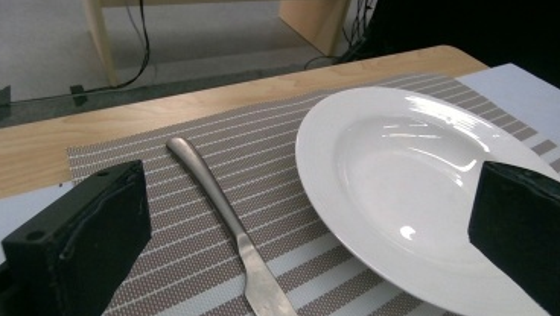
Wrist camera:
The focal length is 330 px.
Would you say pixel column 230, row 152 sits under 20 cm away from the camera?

nope

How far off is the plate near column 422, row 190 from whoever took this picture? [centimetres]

I'd estimate 27.0 cm.

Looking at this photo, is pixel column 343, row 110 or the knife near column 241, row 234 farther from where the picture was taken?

Pixel column 343, row 110 is the more distant one.

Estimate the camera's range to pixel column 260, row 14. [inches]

Maybe 91.6 in.

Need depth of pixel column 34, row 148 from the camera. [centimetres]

It's 26.1 cm away.

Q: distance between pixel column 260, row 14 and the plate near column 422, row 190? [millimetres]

That's roughly 2315 mm.

